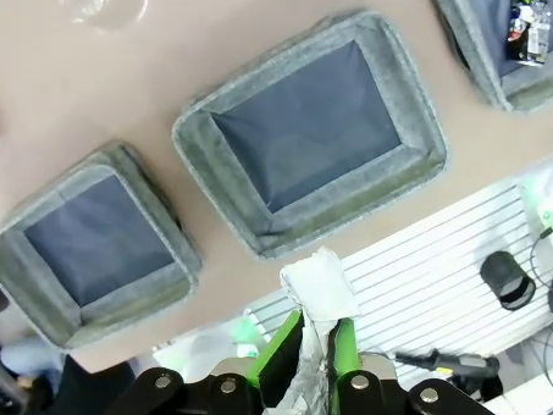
What's the z-distance of the point at x=453, y=202 from the camera? (in millimeters) Just the number. -> 618
Can you tell me which is farther away, the point at x=463, y=311 or the point at x=250, y=371? -> point at x=463, y=311
Please report the distance between the lens and the point at x=128, y=223. (in millimeters) Just the number. -> 624
What's the spatial distance between the point at x=260, y=241 and the point at x=128, y=223? (in millimeters) Just the number. -> 198
